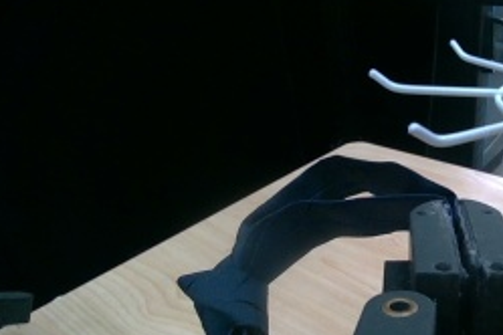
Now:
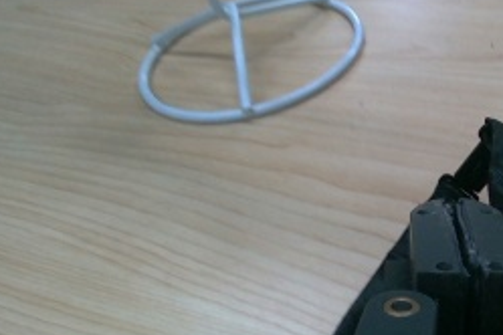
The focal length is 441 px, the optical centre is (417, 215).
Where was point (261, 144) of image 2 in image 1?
out of view
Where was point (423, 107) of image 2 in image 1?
out of view
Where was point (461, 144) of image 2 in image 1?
out of view
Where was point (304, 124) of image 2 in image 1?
out of view
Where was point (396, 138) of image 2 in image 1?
out of view
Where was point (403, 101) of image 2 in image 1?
out of view
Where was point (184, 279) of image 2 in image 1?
out of view
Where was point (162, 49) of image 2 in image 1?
out of view
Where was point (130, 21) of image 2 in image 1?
hidden
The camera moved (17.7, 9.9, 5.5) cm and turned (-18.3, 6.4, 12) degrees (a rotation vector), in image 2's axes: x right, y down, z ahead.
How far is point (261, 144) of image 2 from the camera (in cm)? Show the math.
Same point in image 1: out of view, so can't triangulate
Estimated depth ≈ 21.6 cm
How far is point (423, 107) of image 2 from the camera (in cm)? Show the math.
Same point in image 1: out of view, so can't triangulate
Estimated depth ≈ 22.1 cm
